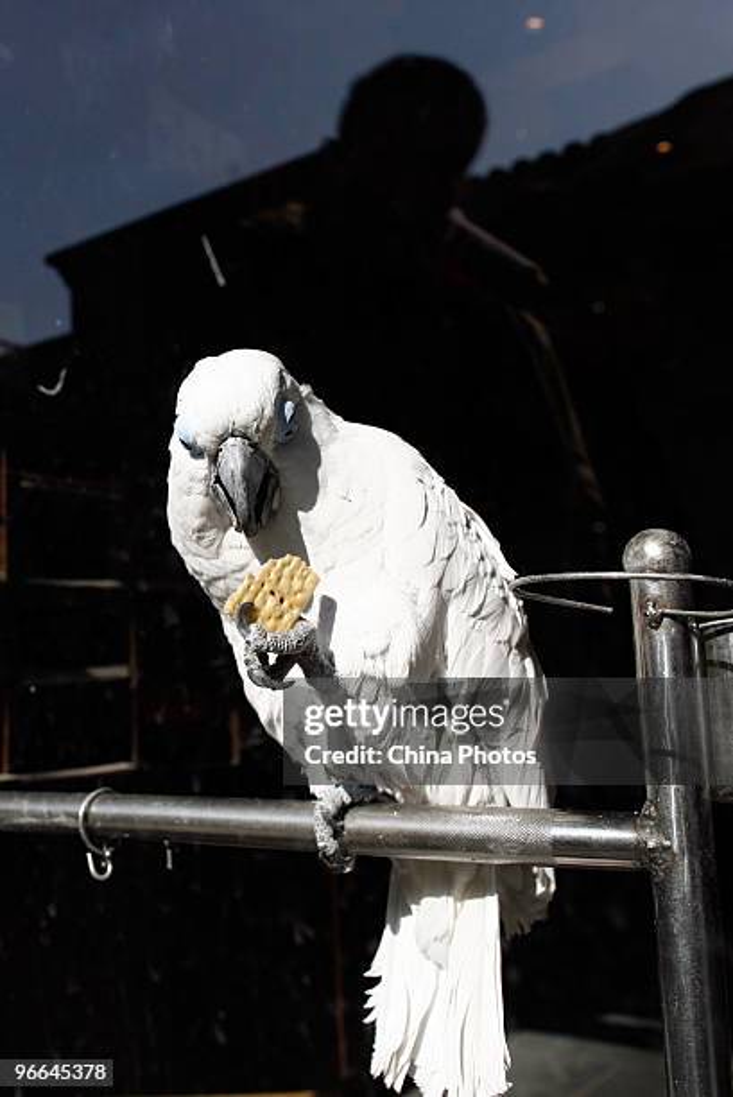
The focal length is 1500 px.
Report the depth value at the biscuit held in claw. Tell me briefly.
Close to 0.680 metres.
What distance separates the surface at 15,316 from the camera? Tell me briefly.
Somewhere near 0.925 metres.
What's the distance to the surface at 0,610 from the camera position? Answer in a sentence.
That's 0.928 metres.
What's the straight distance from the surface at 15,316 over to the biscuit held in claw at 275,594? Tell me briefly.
About 0.343 metres apart.
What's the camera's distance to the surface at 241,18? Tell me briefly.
Estimated at 0.990 metres.
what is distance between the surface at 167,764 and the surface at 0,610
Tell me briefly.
0.145 metres or so.
